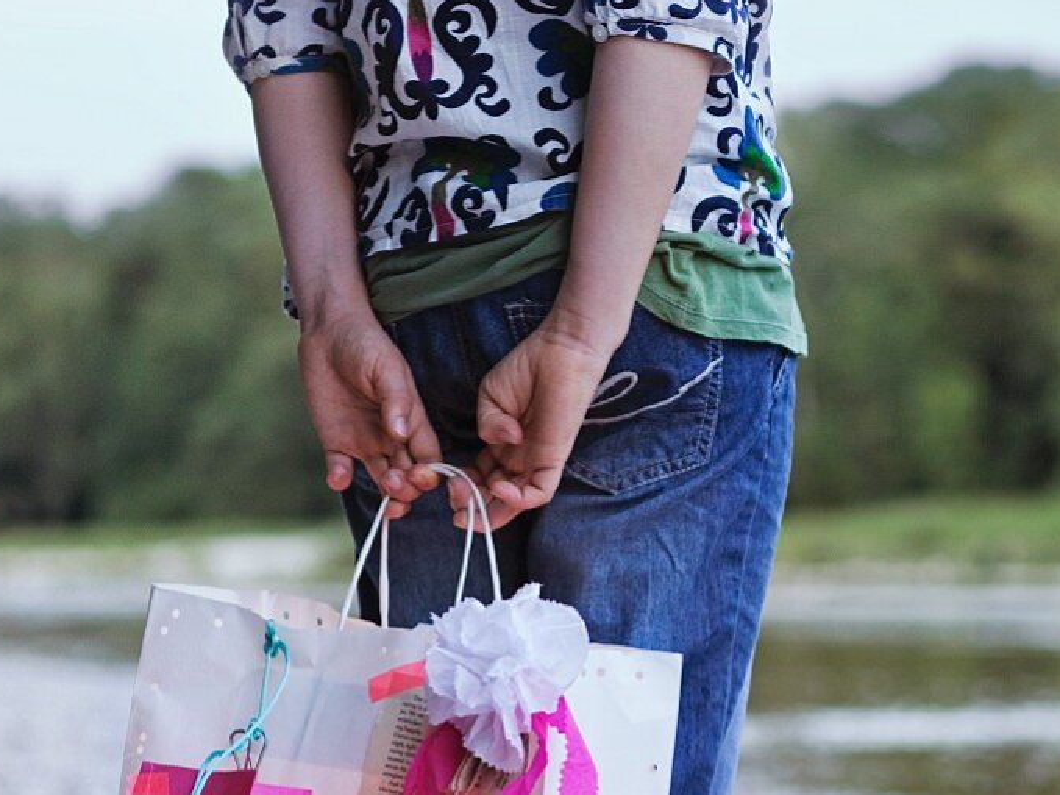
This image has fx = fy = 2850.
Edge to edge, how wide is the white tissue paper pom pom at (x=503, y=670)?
Maybe 0.09 m.
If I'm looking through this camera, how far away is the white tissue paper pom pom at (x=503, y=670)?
Roughly 1.63 m from the viewpoint.
